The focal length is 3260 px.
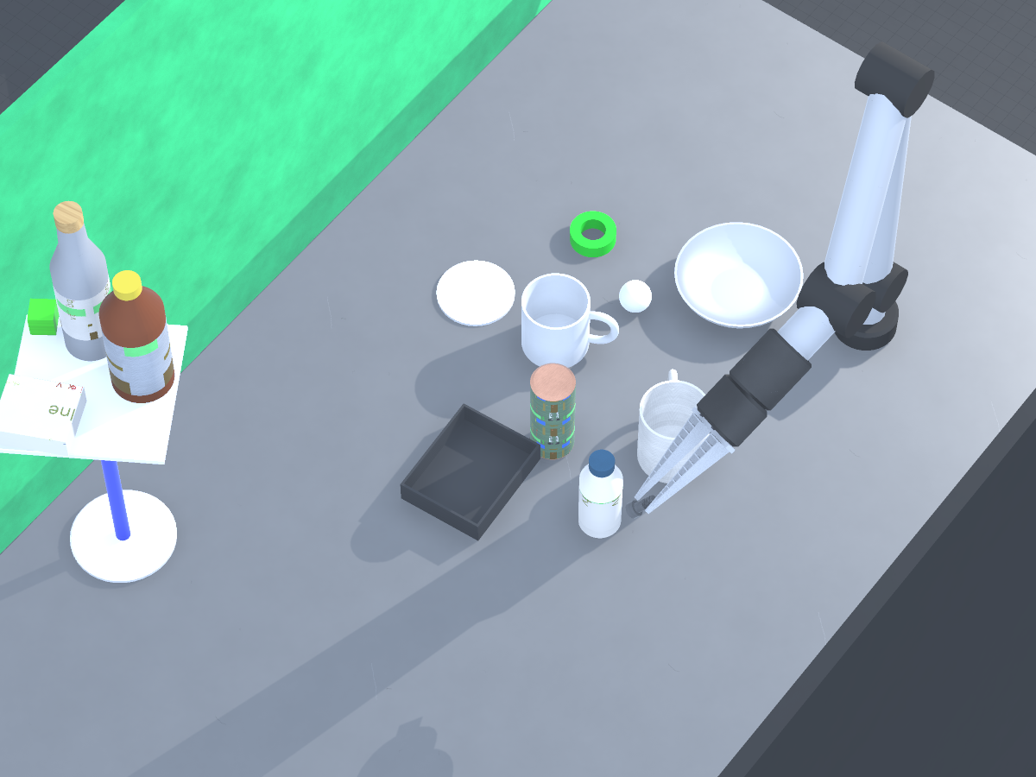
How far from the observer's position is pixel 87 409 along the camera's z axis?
11.591 feet

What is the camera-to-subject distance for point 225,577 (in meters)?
3.784

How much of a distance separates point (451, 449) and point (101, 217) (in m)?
0.496

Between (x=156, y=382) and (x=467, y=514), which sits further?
(x=467, y=514)

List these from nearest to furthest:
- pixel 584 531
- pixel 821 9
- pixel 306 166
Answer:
pixel 584 531 < pixel 306 166 < pixel 821 9

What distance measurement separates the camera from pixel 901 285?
12.795ft

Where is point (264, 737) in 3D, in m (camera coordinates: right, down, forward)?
(-0.285, 0.393, 3.668)

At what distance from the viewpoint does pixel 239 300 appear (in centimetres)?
417.9

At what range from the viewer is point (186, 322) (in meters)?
4.086

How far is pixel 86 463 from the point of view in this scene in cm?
406.4

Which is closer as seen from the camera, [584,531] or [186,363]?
[584,531]

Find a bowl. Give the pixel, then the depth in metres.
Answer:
(738,274), 4.019 metres

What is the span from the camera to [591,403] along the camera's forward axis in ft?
12.855

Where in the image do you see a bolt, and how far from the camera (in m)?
(638, 507), 3.620 m

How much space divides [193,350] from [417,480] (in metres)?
0.443

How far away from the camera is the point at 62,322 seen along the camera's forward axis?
138.93 inches

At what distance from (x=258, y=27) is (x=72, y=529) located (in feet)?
2.062

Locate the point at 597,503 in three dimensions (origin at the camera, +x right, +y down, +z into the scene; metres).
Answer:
(0.092, 0.133, 3.750)

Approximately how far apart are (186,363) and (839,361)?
2.740ft
